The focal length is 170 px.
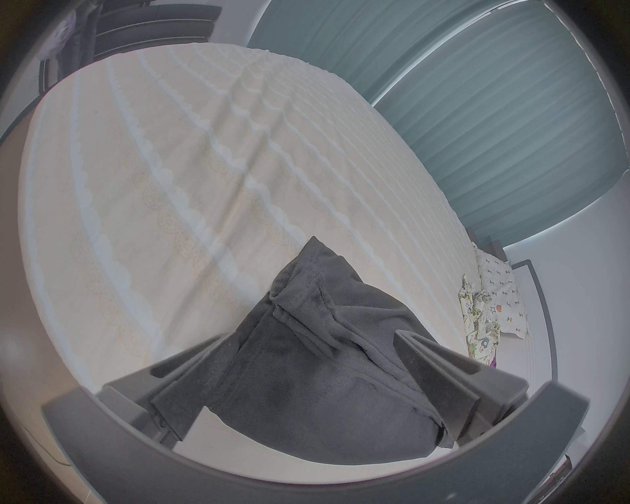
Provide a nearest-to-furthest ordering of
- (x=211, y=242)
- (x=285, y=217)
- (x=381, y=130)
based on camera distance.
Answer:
(x=211, y=242) < (x=285, y=217) < (x=381, y=130)

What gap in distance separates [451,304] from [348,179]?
1.425ft

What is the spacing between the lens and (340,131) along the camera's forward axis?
359 millimetres

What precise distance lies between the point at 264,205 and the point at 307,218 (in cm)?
5.3

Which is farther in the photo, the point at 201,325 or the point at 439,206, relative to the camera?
the point at 439,206

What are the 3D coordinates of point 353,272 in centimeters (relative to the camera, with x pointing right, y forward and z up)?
(4.3, 18.5, -2.2)

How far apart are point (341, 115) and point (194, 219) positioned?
512 mm

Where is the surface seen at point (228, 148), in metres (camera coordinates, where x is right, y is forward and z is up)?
(-0.101, 0.170, 0.123)

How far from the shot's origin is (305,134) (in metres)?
0.268

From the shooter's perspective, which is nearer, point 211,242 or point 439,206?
point 211,242

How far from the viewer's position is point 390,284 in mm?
244

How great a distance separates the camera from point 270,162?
19.6 centimetres

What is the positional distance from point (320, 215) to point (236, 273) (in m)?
0.125

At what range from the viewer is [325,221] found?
0.213 metres

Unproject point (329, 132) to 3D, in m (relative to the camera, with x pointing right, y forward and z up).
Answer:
(0.033, 0.322, 0.259)

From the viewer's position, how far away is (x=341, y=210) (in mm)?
239

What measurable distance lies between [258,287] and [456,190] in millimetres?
1735

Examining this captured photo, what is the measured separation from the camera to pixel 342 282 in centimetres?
17.3

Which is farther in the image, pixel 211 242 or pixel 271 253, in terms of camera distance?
pixel 271 253

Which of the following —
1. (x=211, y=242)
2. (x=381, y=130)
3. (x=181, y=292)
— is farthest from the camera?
(x=381, y=130)

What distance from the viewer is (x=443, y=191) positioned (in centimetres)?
123.6

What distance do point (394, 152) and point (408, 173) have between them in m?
0.111

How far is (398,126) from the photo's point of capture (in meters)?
1.090
